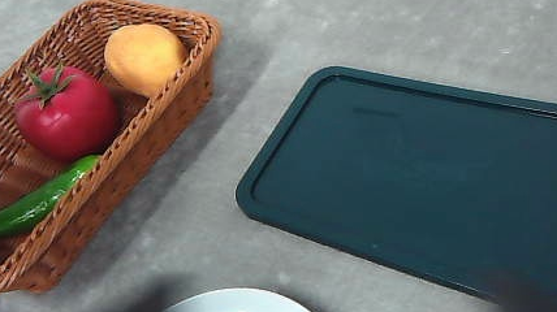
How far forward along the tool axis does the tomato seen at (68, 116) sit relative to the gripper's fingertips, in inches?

About 14.0 in

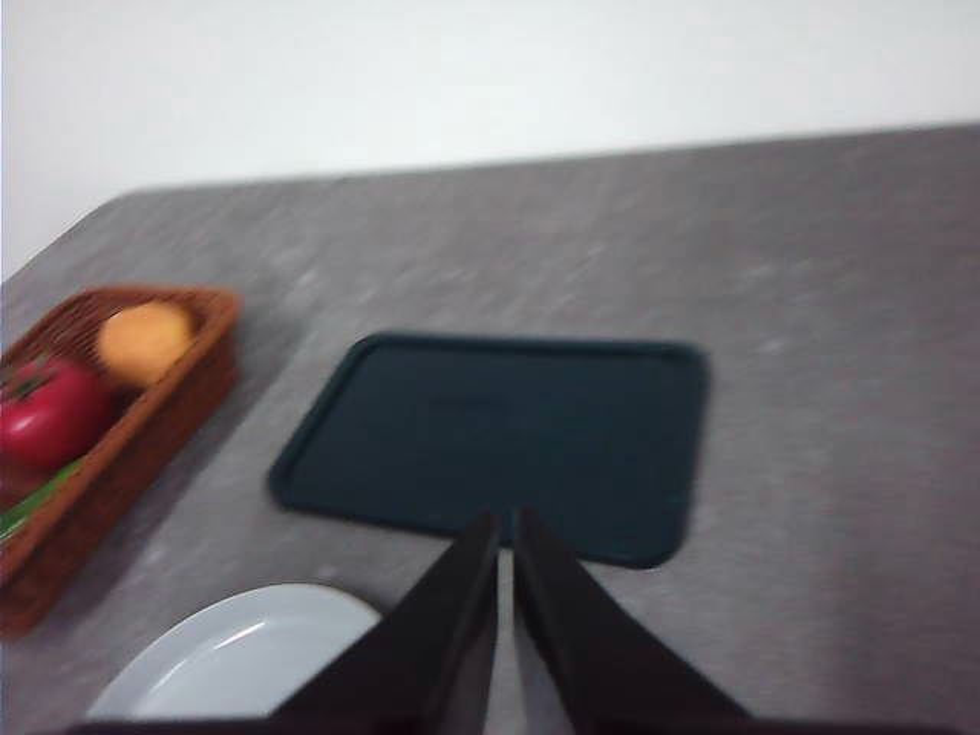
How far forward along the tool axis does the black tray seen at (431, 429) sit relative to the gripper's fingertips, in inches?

About 12.1 in

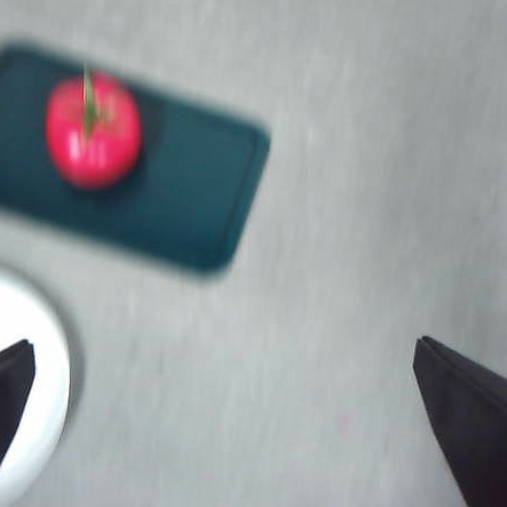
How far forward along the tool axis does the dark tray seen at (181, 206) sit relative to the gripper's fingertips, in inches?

About 13.1 in

